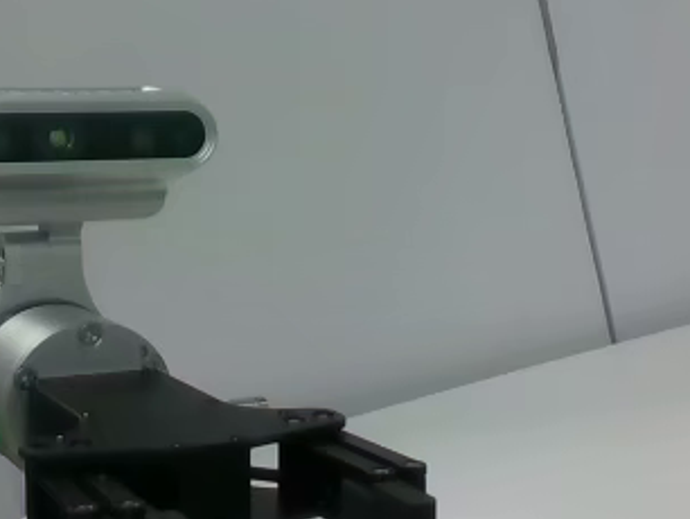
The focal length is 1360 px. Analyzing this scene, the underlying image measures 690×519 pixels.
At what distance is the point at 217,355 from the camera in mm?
887

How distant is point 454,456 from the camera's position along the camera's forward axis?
768 millimetres

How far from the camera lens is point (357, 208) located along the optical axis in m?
0.894

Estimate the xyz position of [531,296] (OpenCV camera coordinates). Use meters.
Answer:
(0.123, 0.024, 0.927)

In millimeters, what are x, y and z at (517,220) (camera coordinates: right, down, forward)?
(113, -26, 918)

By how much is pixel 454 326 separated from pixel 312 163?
0.145m

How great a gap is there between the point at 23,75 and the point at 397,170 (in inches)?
9.81

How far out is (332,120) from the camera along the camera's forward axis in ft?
2.893

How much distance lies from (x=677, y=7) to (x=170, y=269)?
1.224 feet

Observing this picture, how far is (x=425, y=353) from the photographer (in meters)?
0.916

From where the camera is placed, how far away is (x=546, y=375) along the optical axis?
2.911 feet

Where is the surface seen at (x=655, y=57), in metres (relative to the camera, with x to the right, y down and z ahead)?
(0.202, -0.133, 0.918)

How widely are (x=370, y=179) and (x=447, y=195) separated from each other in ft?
0.173

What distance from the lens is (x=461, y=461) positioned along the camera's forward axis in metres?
0.760

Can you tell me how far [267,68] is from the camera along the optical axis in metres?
0.866

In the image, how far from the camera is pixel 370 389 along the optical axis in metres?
0.910

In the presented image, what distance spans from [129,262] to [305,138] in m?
0.139

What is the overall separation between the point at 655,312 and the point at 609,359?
72 mm
